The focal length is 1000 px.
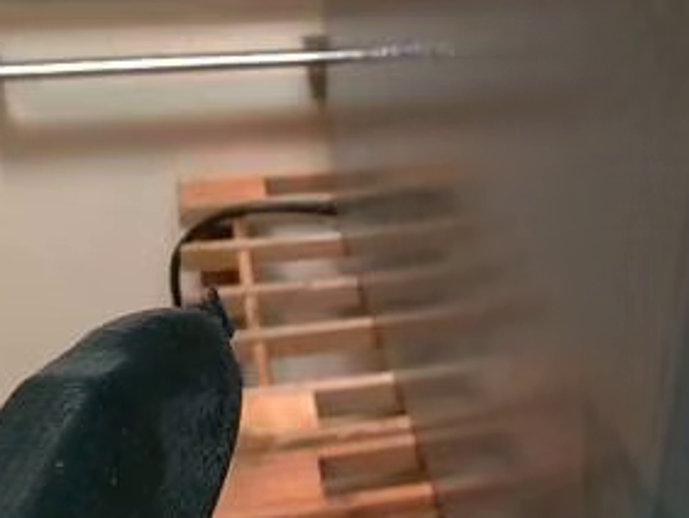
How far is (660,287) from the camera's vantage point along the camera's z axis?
15.7cm

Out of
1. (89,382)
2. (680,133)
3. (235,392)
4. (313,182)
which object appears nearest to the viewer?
(89,382)

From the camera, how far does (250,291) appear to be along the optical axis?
0.52 m

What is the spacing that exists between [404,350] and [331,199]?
20.7 cm

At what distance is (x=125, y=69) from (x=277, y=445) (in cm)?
25.0

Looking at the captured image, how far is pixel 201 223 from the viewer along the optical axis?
60.3cm

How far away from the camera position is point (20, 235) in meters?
0.62

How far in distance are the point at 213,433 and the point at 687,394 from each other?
0.10 m

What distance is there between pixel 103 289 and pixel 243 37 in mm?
189

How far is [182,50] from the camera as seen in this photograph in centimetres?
57.3

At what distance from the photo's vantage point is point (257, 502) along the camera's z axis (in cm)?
38.6

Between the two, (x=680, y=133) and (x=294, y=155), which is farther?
(x=294, y=155)

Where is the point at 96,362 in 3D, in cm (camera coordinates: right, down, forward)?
(-1.9, 0.8, 8.1)

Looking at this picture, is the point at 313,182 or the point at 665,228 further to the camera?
the point at 313,182

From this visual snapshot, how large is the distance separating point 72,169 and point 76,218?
0.03 metres

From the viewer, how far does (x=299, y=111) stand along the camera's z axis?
1.972 ft

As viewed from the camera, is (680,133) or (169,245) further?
(169,245)

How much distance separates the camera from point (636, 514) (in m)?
0.18

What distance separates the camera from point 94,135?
1.944 feet

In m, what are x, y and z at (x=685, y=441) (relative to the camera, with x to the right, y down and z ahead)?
(0.059, 0.032, 0.169)

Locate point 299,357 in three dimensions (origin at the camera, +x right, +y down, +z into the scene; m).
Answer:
(-0.021, 0.048, 0.482)

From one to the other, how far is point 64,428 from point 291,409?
14.23 inches

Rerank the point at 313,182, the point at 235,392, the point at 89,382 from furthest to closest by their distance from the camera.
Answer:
the point at 313,182 → the point at 235,392 → the point at 89,382
